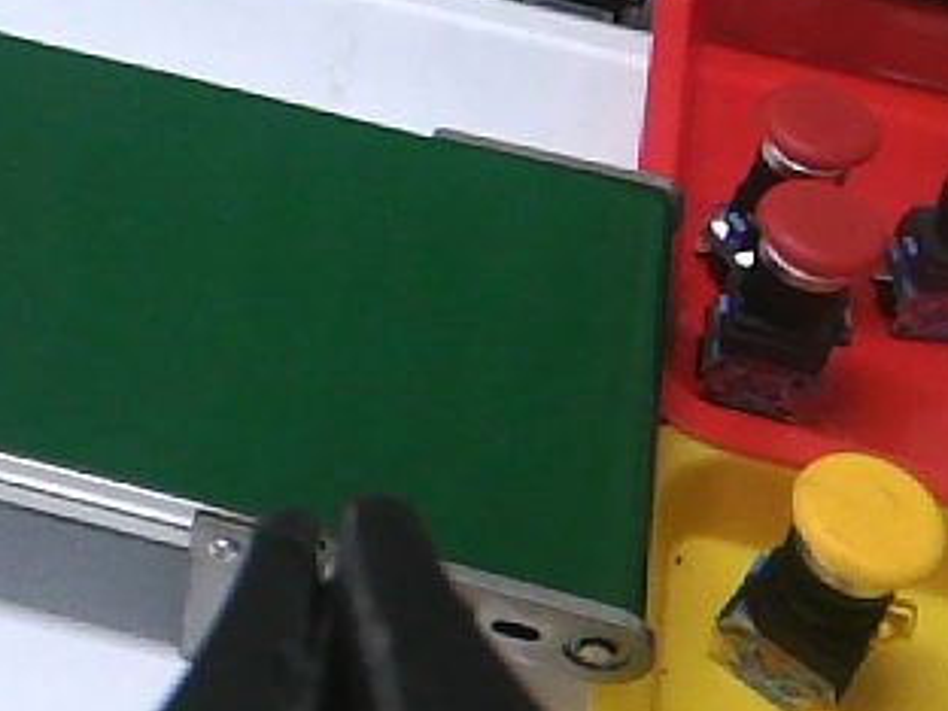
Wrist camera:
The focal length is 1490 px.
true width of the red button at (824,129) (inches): 1.4
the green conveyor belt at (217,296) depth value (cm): 40.7
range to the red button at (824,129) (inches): 18.6
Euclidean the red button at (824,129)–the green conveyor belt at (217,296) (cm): 20.3
